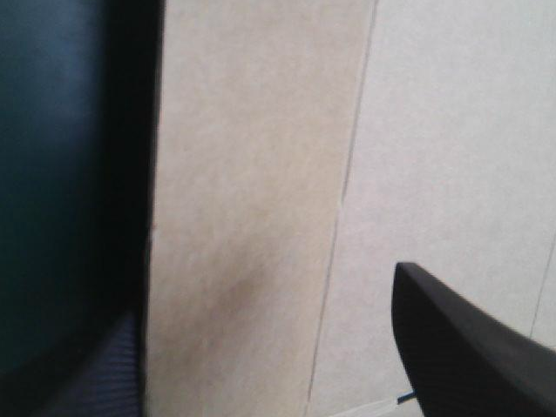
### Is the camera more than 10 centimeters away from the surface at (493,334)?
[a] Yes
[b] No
b

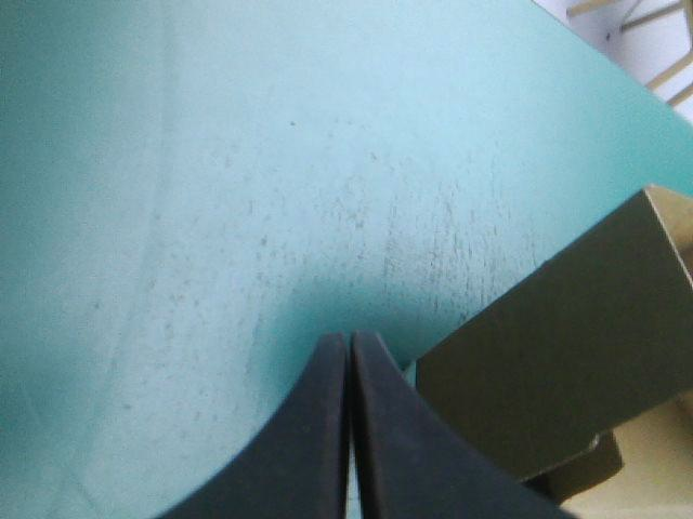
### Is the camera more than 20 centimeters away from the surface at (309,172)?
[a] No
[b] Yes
b

